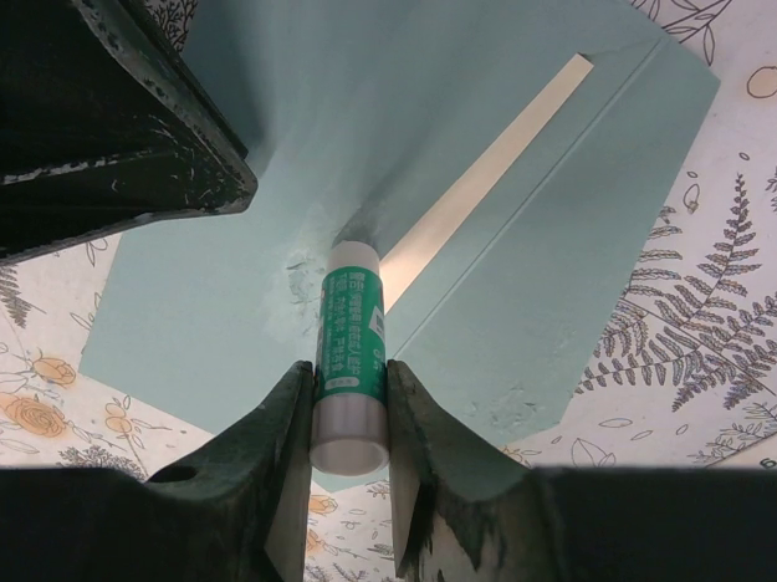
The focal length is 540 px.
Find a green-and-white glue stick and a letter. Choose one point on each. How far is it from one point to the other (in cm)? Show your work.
Green-and-white glue stick: at (348, 336), depth ≈ 14.3 cm
Letter: at (492, 157), depth ≈ 15.9 cm
Offset across the image ≈ 6.7 cm
Depth offset = 15.9 - 14.3 = 1.6 cm
Distance = √(offset across the image² + depth offset²) = √(6.7² + 1.6²) = 6.9 cm
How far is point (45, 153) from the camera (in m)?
0.108
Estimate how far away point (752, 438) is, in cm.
21.4
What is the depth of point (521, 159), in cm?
15.9
